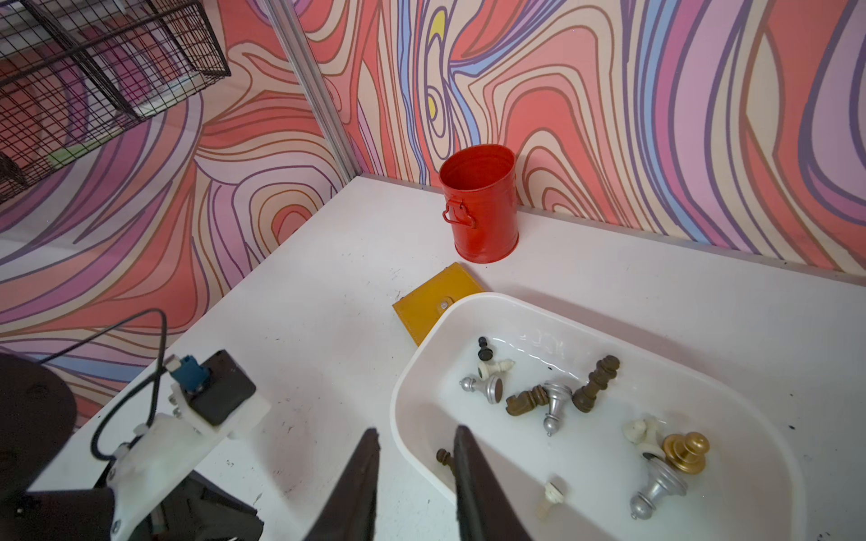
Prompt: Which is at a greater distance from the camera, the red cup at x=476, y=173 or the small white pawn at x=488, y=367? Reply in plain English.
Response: Between the red cup at x=476, y=173 and the small white pawn at x=488, y=367, the greater distance from the camera belongs to the red cup.

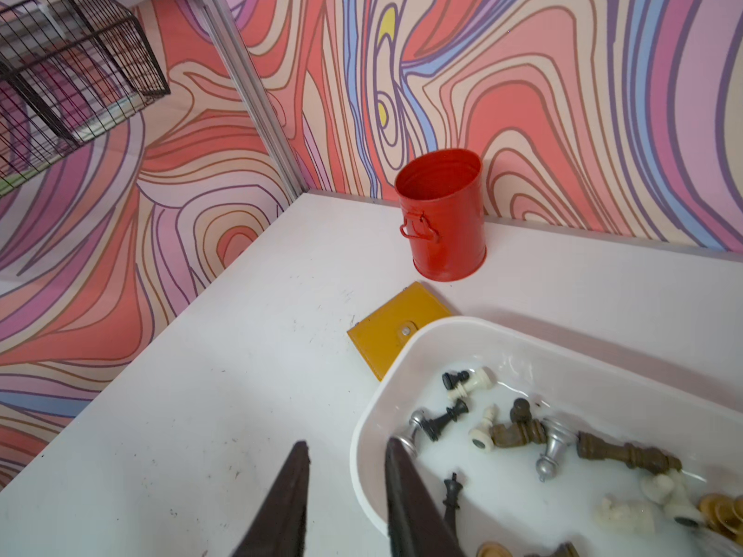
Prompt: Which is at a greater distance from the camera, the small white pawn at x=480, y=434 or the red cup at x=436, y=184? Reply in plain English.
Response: Between the small white pawn at x=480, y=434 and the red cup at x=436, y=184, the greater distance from the camera belongs to the red cup.

